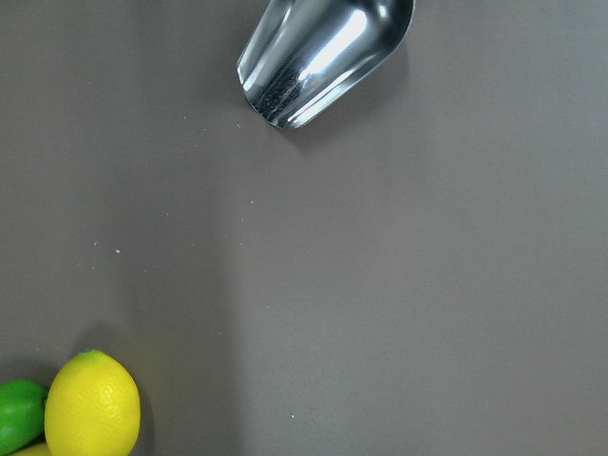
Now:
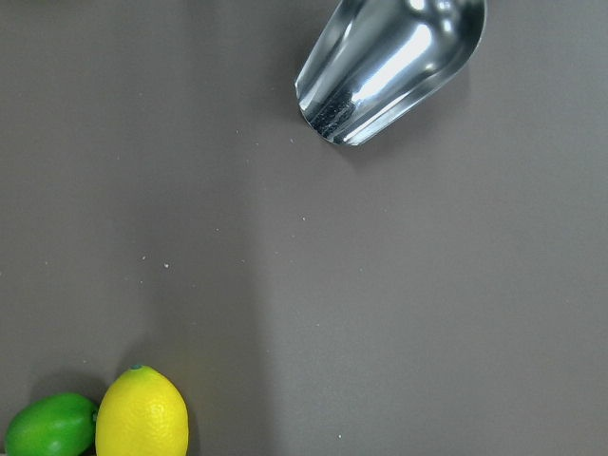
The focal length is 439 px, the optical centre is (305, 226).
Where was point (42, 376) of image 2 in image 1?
out of view
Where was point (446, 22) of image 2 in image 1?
[381, 6]
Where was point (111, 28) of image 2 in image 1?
[59, 18]
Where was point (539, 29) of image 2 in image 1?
[473, 14]
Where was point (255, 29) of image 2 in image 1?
[200, 18]
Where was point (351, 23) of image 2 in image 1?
[290, 8]
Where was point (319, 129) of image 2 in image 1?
[264, 113]
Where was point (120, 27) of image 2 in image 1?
[67, 17]
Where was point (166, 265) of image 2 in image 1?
[118, 251]
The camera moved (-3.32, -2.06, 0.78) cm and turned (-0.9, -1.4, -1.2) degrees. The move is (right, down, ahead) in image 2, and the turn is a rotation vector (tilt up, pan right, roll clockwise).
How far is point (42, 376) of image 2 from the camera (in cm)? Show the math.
In image 1: out of view, so can't triangulate
Estimated depth ≈ 36.9 cm
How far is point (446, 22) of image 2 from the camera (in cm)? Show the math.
In image 1: (381, 6)
Lens distortion: small
Corrected for the turn = (381, 6) rotated by (0.9, 1.4, 1.2) degrees = (397, -2)
Parallax in x = 397 - 446 = -49 px
Pixels from centre = 397 - 305 = 92 px
Depth = (focal length * move right - pixels from centre * move ahead) / parallax = (439 * (-3.32) - 92 * 0.78) / (-49) = (-1457.48 - 71.76) / (-49) = -1529.24 / (-49) = 31.2 cm
